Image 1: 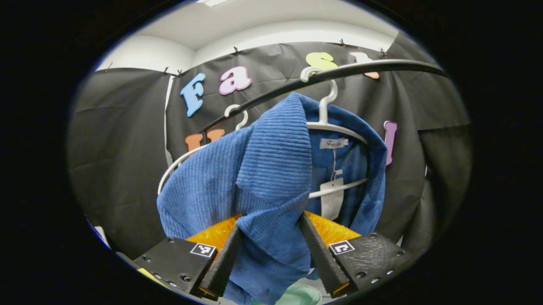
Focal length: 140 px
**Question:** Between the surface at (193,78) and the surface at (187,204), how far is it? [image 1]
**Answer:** From the surface at (187,204) to the surface at (193,78) it is 103.5 cm.

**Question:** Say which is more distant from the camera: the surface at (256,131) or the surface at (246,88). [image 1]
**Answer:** Between the surface at (246,88) and the surface at (256,131), the one that lies farther from the camera is the surface at (246,88).

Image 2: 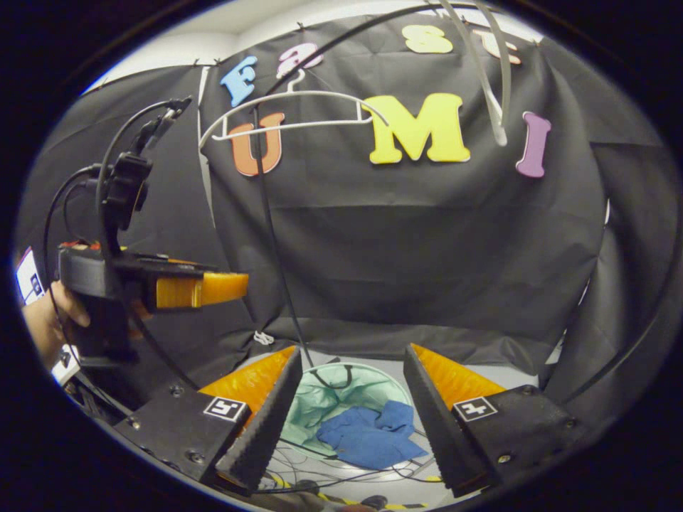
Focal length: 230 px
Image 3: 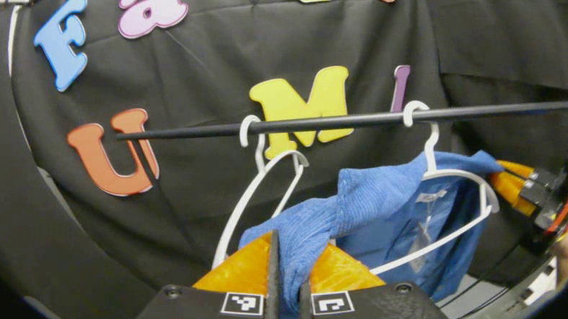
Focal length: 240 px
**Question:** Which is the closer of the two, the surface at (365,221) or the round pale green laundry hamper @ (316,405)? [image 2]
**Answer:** Comparing the surface at (365,221) with the round pale green laundry hamper @ (316,405), the nearer to the camera is the round pale green laundry hamper @ (316,405).

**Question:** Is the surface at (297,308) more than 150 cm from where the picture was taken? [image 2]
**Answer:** No.

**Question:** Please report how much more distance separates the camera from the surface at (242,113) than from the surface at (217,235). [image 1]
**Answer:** Relative to the surface at (217,235), the surface at (242,113) is further back by 59.8 cm.

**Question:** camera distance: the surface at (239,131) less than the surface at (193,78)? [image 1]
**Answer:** Yes.

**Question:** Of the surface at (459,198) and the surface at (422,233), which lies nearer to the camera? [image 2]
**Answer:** Between the surface at (459,198) and the surface at (422,233), the one more in the foreground is the surface at (459,198).

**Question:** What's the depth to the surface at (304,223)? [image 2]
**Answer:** By my estimate, the surface at (304,223) is 86.9 cm from the camera.

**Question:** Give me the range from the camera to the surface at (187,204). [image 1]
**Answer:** The surface at (187,204) has a depth from the camera of 10.2 cm.

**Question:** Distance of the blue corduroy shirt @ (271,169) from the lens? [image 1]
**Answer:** Seen from the camera, the blue corduroy shirt @ (271,169) lies at a depth of 10.0 cm.

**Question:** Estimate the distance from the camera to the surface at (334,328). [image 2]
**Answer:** The distance from the camera to the surface at (334,328) is 109.9 cm.

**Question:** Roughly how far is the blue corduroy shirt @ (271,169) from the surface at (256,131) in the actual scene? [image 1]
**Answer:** As the crow flies, the blue corduroy shirt @ (271,169) to the surface at (256,131) is 3.7 cm.

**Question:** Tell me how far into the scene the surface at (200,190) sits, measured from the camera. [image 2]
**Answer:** The photo places the surface at (200,190) at a depth of 84.0 cm.

